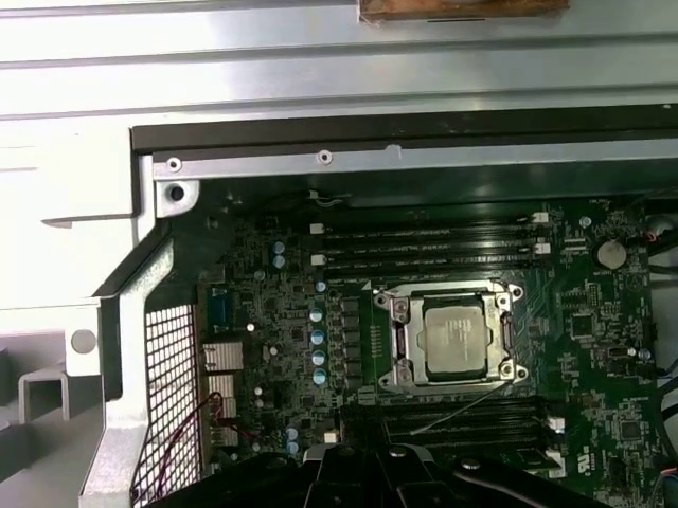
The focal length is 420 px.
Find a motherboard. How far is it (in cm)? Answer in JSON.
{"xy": [417, 312], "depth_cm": 28.0}
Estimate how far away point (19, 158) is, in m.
0.30
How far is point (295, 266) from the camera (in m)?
0.28
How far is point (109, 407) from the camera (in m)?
0.15
